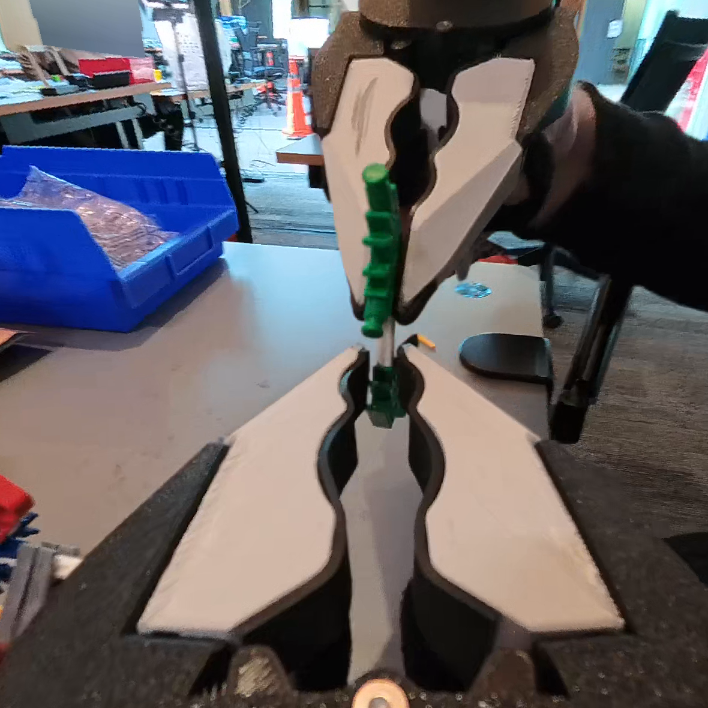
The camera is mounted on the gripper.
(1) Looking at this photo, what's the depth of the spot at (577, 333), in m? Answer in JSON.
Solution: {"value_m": 1.886}
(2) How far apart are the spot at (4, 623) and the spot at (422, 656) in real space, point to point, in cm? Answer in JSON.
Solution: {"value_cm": 14.6}
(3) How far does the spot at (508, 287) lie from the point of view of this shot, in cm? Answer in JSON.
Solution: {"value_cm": 48.0}
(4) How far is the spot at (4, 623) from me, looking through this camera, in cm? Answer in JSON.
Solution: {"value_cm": 15.9}
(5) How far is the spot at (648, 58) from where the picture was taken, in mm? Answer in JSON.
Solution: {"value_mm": 1504}
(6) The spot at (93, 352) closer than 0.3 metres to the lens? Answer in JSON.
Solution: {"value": false}
